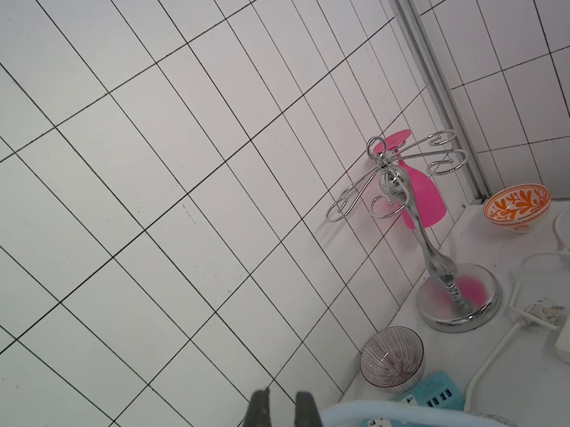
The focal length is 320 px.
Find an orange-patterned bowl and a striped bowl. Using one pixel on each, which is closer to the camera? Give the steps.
Orange-patterned bowl: at (519, 206), depth ≈ 66.6 cm
Striped bowl: at (393, 358), depth ≈ 57.8 cm
Comparison: 57.8 < 66.6
Closer: striped bowl
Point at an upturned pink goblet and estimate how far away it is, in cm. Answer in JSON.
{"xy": [425, 197], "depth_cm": 60.3}
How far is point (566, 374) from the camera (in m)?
0.426
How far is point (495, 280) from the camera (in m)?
0.577
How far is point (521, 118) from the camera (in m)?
0.674
